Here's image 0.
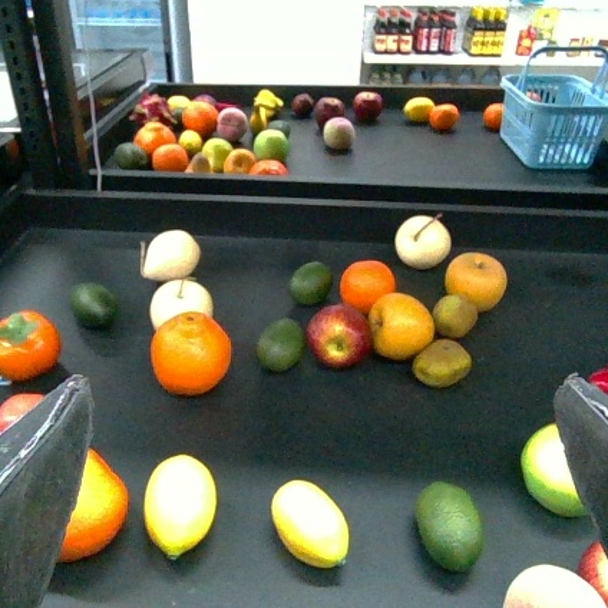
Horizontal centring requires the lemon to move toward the right.
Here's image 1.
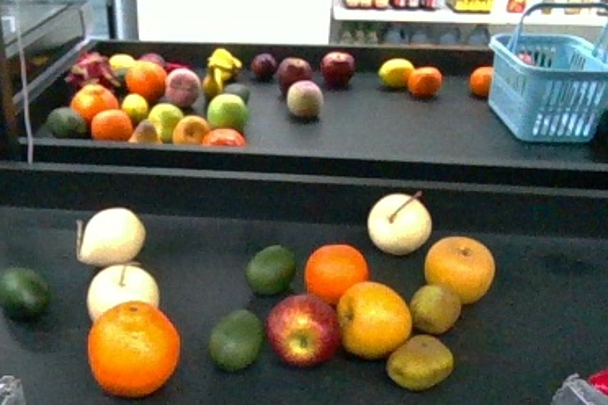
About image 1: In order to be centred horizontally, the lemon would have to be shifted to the left.
